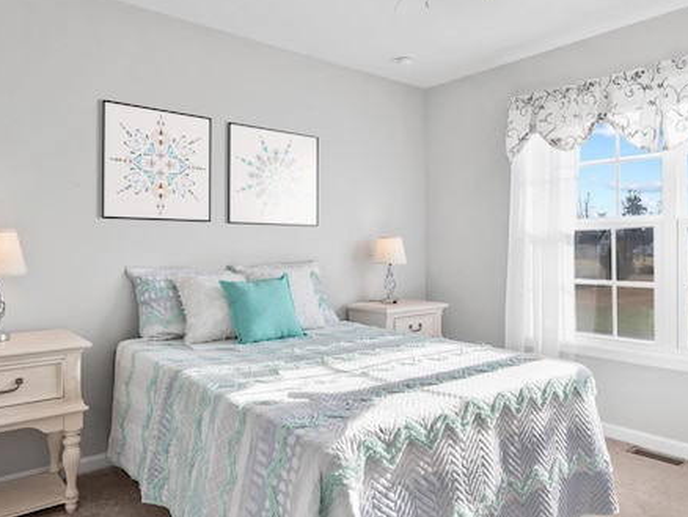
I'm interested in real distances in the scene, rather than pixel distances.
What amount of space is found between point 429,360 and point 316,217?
1809 mm

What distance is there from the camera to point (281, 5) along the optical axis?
3.08 m

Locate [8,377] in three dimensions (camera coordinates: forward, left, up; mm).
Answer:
(2400, 1428, -507)

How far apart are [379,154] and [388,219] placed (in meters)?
0.53

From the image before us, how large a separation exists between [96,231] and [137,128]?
25.0 inches

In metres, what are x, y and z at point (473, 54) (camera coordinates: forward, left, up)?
(3.83, -0.94, 1.48)

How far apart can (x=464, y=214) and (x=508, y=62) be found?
1213 millimetres

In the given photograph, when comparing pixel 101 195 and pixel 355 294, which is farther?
pixel 355 294

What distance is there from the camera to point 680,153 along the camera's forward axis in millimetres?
3123

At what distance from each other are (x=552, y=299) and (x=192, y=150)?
255 centimetres

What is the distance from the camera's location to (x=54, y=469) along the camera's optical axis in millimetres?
2872

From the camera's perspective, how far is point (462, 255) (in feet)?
14.5

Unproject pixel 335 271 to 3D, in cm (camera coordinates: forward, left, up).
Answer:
(410, 6, -9)

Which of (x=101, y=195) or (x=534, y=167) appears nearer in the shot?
(x=101, y=195)

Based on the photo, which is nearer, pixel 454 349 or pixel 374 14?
pixel 454 349

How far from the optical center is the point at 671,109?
298cm

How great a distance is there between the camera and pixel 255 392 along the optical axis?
1.98 metres

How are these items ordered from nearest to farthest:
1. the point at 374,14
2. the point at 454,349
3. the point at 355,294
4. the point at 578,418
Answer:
1. the point at 578,418
2. the point at 454,349
3. the point at 374,14
4. the point at 355,294

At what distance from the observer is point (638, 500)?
8.53 ft

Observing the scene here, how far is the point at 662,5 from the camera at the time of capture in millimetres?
2984

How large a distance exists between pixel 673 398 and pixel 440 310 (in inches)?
64.3

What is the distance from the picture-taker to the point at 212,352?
269cm

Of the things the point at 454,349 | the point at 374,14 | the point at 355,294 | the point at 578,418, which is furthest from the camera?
the point at 355,294
